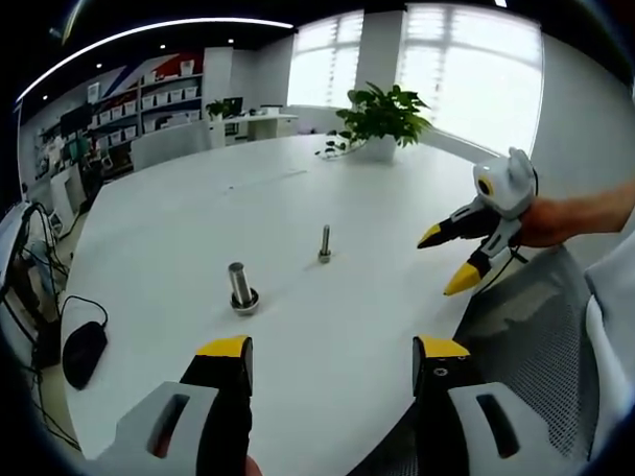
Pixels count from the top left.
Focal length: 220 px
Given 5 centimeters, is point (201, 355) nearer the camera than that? No.
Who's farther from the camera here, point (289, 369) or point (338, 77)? point (338, 77)
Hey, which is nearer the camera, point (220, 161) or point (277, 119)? point (220, 161)
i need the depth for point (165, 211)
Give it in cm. 45.5
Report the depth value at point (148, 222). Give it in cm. 41.0
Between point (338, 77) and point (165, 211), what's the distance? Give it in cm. 347.8
